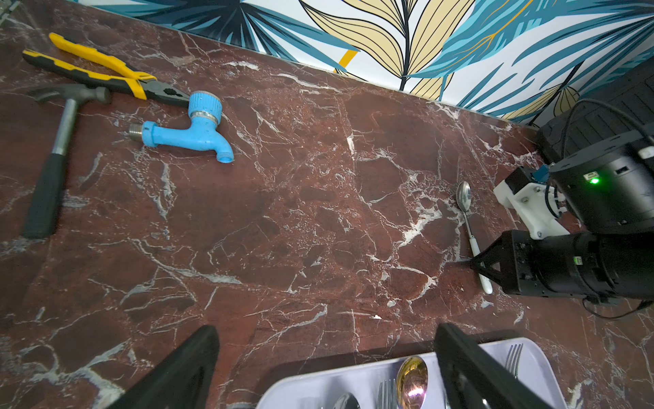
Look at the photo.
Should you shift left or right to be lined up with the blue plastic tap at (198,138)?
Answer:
Left
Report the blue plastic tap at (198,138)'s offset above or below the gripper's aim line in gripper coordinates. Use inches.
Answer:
Up 1.1 inches
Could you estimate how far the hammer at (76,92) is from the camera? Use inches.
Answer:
10.2 inches
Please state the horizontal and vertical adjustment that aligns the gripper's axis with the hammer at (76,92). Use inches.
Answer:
Left 11.2 inches, up 3.0 inches
